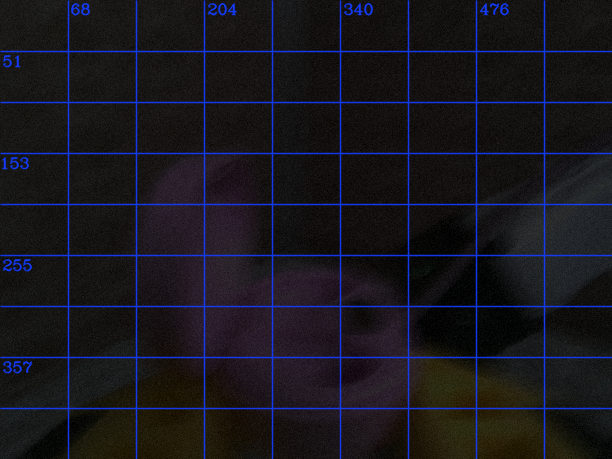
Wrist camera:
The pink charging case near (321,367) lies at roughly 0.077 meters from the camera.
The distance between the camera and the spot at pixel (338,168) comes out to 0.823 meters.
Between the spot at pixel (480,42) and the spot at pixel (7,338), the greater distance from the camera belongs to the spot at pixel (480,42).
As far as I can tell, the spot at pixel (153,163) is 0.614 meters from the camera.
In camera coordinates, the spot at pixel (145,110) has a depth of 0.581 meters.
